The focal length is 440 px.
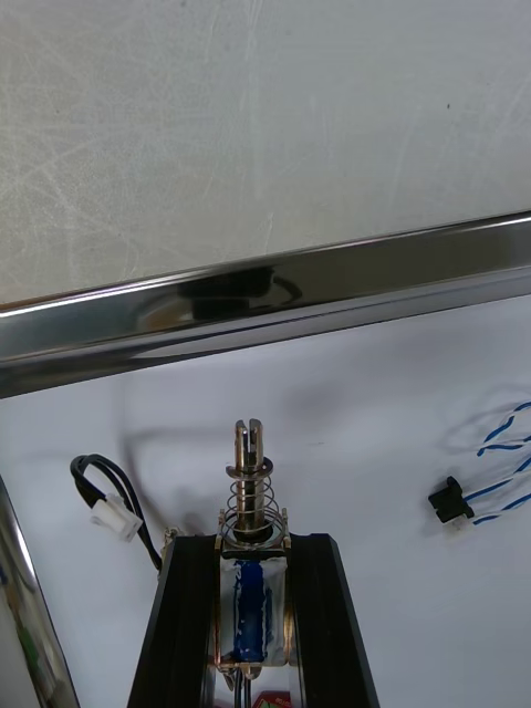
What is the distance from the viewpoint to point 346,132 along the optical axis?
116mm

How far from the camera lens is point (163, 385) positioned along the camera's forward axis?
12.3cm

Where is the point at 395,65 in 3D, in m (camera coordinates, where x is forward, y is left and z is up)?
(0.114, -0.037, 0.073)

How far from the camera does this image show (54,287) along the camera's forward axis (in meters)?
0.12

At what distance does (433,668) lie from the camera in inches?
5.94

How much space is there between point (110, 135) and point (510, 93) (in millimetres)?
108

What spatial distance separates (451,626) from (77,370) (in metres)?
0.15

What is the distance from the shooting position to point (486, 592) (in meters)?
0.15

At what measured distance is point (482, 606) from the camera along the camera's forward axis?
0.483 ft

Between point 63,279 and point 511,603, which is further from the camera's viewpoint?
point 511,603

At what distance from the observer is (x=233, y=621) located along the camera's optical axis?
89 mm

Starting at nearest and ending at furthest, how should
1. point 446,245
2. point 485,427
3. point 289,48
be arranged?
point 446,245 < point 289,48 < point 485,427

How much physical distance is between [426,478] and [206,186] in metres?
0.11

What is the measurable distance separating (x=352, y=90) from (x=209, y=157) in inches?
1.65

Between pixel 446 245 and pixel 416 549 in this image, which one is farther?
pixel 416 549

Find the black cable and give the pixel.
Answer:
(85, 487)

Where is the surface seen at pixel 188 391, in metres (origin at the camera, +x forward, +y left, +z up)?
(0.124, 0.019, -0.014)

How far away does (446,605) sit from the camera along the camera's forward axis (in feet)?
0.48
